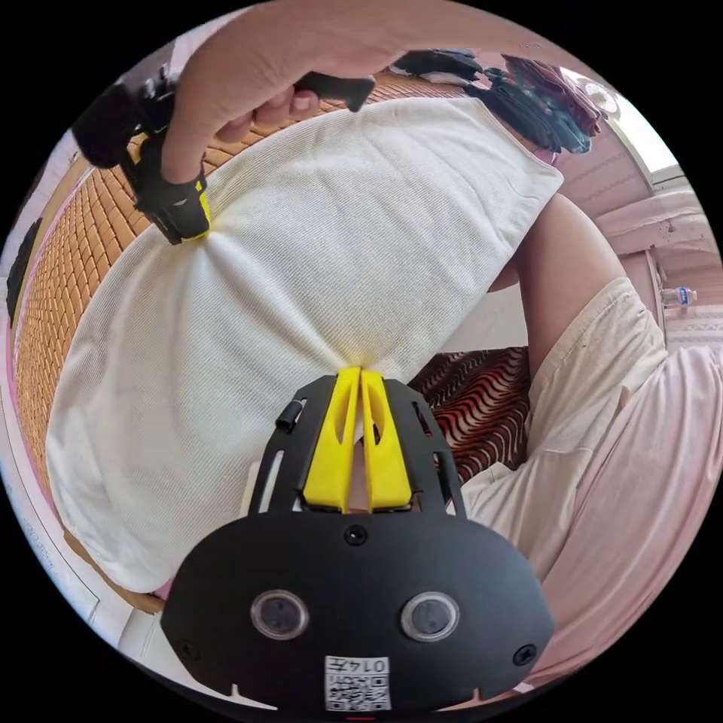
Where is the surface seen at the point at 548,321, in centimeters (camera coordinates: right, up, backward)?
(23.5, 6.1, -20.5)

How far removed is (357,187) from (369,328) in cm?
13.2

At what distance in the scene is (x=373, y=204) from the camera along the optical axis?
0.149 m

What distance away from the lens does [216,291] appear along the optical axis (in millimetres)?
132

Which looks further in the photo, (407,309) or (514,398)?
(514,398)

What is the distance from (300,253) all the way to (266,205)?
0.065 metres

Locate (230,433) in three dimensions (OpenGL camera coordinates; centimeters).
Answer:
(-9.8, -4.7, -13.3)

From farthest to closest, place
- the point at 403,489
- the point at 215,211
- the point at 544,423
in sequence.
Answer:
the point at 544,423
the point at 215,211
the point at 403,489

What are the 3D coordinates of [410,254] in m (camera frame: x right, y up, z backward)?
(0.038, 0.094, -0.157)

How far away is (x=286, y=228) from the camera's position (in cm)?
14.0

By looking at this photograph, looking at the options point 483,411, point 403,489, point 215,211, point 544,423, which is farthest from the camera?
point 483,411

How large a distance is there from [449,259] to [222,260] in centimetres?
19.1

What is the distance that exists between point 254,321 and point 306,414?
0.296 feet

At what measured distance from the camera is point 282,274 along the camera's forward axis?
140 millimetres

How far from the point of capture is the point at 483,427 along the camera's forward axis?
0.814ft

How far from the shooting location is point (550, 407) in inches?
7.35

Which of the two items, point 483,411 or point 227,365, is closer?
point 227,365

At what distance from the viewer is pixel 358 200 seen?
0.147 m

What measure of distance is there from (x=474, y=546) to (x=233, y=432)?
0.513 feet

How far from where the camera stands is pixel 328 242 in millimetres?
146

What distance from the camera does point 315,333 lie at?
145 millimetres

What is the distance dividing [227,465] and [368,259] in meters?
0.192
